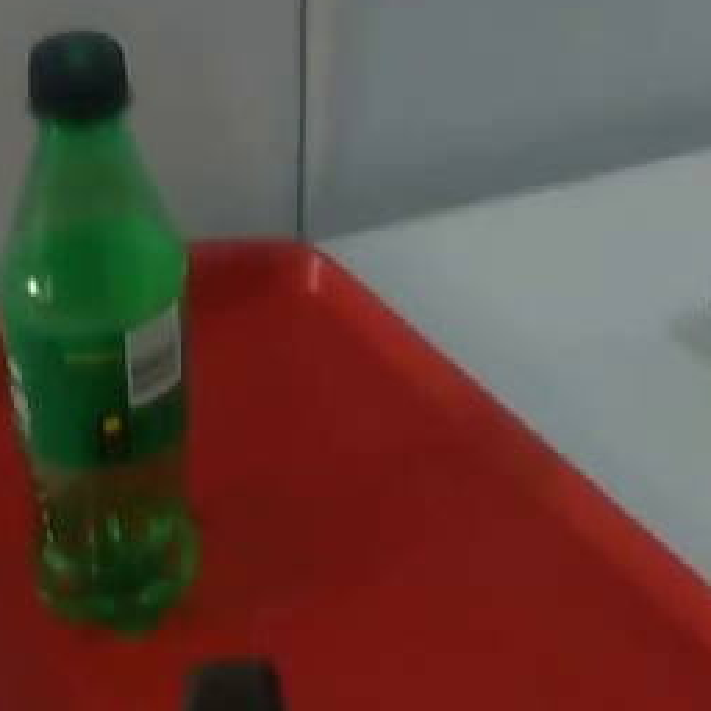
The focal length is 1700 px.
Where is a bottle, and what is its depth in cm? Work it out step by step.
Pixel: (93, 268)
Edge pixels: (5, 333), (185, 328)
Size in the image = √((185 - 5)² + (333 - 328)²) = 180 px
Physical size ≈ 5.7 cm
Depth = focal length · physical size / size in the image = 1700 · 5.7 / 180 = 53.8 cm
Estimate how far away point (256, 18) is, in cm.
74.4
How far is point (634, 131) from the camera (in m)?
0.875
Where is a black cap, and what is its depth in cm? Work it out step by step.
Pixel: (73, 68)
Edge pixels: (29, 77), (126, 77)
Size in the image = 126 - 29 = 97 px
Physical size ≈ 2.8 cm
Depth = focal length · physical size / size in the image = 1700 · 2.8 / 97 = 49.1 cm
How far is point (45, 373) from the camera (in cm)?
53.2
